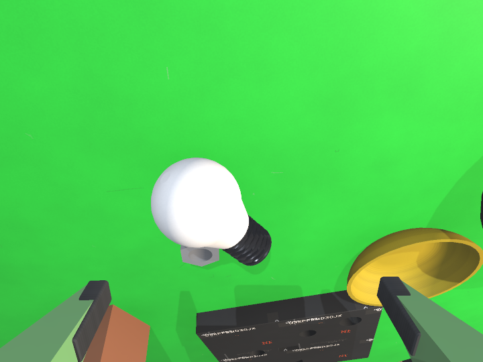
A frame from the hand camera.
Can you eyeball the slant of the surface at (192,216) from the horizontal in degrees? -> ~32 deg
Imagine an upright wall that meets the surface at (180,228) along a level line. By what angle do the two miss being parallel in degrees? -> ~67 deg
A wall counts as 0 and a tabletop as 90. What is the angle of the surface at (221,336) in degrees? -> ~90 deg
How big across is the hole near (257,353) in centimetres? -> ~1.7 centimeters
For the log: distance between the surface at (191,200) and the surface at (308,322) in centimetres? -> ~21.9 centimeters
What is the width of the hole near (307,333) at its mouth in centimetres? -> ~1.7 centimeters
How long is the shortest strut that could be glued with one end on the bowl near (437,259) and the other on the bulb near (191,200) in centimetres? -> ~7.3 centimeters
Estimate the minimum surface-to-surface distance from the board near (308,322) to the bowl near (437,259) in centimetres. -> ~1.7 centimeters
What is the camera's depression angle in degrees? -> ~45 deg
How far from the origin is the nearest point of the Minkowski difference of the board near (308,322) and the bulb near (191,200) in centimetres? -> ~12.7 centimeters
